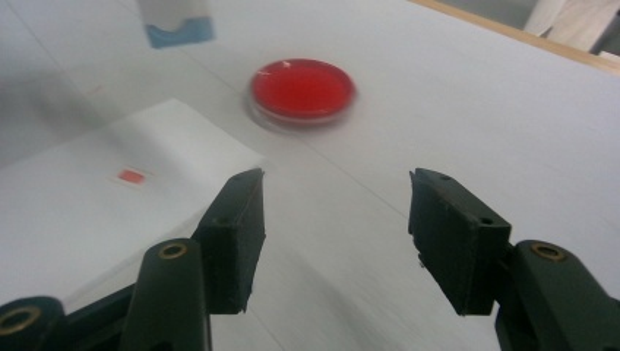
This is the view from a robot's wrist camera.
Q: How far back from the lens is the spot at (357, 297)?
A: approximately 14.1 cm
Q: What is the Euclidean distance between the spot at (328, 189) and the spot at (357, 297)?
A: approximately 6.4 cm
Q: How far off is the spot at (133, 88) from whoever took this picture?
A: approximately 24.3 cm
Q: Pick the farther one: the spot at (484, 215) or the spot at (328, 189).
A: the spot at (328, 189)
Q: Compare the spot at (454, 236) with the spot at (69, 218): which one is closer to the camera?
A: the spot at (454, 236)
Q: What's the range from the camera to the spot at (473, 293)?
A: approximately 7.1 cm
